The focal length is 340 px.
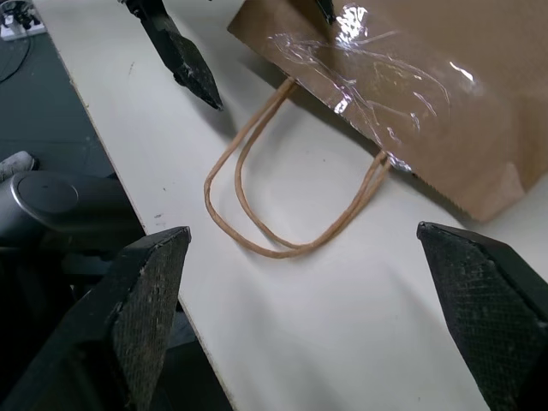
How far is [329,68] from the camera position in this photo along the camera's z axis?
189 millimetres

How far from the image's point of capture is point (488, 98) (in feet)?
0.545

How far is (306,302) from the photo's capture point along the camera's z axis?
16.7 centimetres

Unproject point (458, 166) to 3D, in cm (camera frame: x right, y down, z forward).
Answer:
(9.2, -1.9, 16.3)

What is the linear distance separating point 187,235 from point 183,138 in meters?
0.130

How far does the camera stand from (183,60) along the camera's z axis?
180 millimetres

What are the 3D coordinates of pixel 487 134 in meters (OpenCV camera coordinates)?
(0.106, -0.035, 0.162)

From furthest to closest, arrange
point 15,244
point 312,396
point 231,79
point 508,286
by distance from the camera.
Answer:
point 15,244
point 231,79
point 312,396
point 508,286

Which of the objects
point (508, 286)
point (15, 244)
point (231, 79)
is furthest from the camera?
point (15, 244)

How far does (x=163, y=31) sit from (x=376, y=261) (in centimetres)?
16.4

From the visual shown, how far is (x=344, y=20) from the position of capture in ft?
0.623

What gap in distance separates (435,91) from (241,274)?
0.456 feet

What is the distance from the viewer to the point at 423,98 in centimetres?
17.4

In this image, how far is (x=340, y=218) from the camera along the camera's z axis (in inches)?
7.04

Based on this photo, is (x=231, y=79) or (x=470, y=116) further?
(x=231, y=79)

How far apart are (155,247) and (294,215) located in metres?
0.114

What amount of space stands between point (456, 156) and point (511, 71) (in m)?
0.053

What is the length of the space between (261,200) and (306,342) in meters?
0.079

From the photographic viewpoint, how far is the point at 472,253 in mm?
76

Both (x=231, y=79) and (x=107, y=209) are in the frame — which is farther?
(x=107, y=209)

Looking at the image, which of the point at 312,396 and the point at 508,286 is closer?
the point at 508,286

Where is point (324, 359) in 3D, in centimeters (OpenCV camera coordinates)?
(2.5, 7.0, 15.4)

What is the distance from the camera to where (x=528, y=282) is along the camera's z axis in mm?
64
